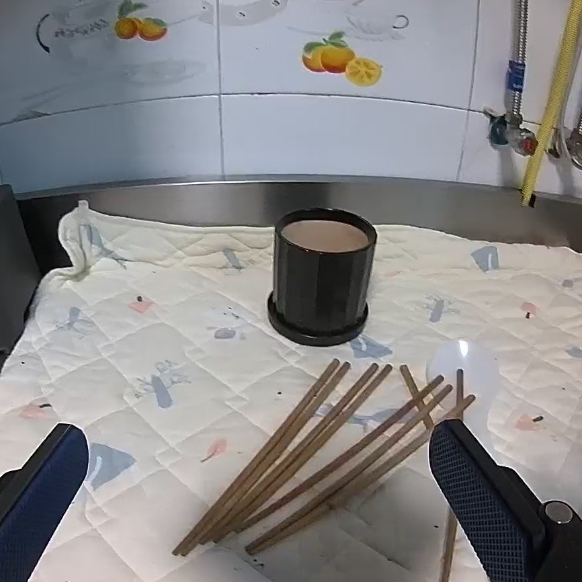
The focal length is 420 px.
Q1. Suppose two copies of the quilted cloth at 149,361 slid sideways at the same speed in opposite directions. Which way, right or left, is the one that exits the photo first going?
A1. left

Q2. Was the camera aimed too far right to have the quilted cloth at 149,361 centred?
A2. yes

